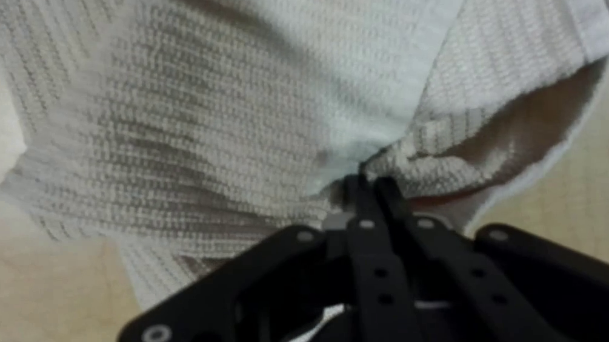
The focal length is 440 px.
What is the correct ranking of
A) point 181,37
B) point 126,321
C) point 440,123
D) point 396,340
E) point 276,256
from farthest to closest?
point 126,321, point 440,123, point 181,37, point 276,256, point 396,340

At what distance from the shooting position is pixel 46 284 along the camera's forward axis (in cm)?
19.7

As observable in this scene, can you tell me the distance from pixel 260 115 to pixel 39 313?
0.471 ft

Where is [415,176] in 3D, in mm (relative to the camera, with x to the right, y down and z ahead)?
(41, 2, 167)

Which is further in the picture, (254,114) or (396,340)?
(254,114)

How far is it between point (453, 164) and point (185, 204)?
3.88 inches

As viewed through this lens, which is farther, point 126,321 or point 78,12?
point 126,321

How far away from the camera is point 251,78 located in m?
0.154

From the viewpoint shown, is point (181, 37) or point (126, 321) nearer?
point (181, 37)

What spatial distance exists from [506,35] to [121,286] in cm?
18.6

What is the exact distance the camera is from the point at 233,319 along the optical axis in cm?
9.2

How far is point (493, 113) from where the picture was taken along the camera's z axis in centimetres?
16.5

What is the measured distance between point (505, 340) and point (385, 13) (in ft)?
0.371

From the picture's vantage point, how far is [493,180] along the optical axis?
0.168 m

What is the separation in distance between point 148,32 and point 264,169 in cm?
6.0

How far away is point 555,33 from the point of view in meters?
0.153

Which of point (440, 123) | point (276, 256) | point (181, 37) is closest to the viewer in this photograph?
point (276, 256)

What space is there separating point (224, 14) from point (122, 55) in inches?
1.41

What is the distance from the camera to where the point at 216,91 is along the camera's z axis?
0.498ft

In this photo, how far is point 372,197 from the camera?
0.150 metres

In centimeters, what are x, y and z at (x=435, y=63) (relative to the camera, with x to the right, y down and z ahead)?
(4.7, -3.8, 15.9)

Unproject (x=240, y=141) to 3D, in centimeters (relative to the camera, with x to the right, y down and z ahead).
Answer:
(-2.3, -1.1, 15.7)

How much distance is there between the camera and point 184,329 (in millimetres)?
86
